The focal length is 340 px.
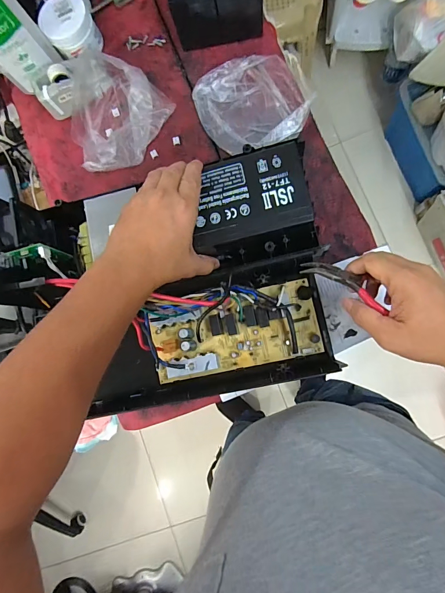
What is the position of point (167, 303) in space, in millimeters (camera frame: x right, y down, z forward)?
(-68, 9, 420)

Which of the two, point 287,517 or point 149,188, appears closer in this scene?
point 287,517

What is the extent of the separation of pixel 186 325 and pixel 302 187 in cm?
24.3

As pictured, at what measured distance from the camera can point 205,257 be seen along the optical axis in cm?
39.2

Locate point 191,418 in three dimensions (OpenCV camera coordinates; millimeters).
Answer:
(-124, 486, 1371)

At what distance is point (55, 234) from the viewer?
1.485 ft

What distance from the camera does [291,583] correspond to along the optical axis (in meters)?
0.221

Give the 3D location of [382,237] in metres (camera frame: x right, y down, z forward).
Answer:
(0.629, -0.232, 1.356)

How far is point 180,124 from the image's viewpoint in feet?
1.754

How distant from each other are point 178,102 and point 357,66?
1.219m

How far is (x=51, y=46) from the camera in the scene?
52.7cm

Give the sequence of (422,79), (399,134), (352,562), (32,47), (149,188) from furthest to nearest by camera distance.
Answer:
(399,134) → (422,79) → (32,47) → (149,188) → (352,562)

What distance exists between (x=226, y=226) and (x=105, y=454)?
1.334 m

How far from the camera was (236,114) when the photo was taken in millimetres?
522

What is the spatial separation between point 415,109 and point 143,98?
0.967 meters

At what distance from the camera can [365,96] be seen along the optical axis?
136.1 cm

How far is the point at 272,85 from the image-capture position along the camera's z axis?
0.512 meters

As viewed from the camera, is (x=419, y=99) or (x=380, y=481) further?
(x=419, y=99)

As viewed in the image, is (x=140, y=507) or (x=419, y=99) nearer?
(x=419, y=99)

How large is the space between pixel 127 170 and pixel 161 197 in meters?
0.249

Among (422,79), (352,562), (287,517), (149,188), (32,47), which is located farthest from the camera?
(422,79)

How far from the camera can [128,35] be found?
22.09 inches

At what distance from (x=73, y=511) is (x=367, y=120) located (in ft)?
6.372
